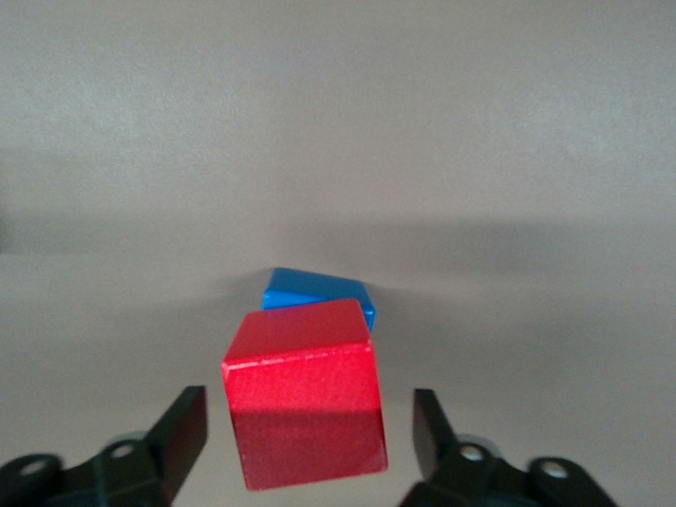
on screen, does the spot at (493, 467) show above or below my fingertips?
Below
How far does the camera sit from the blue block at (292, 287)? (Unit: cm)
18.6 cm
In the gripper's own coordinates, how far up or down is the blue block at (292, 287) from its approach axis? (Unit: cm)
Up: 4.2 cm
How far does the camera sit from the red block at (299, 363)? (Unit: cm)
12.6 cm
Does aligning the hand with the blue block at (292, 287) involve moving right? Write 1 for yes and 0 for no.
0
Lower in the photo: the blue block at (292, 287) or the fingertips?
The fingertips
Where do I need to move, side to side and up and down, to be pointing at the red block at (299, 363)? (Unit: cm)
Left: 0.2 cm; up: 3.0 cm
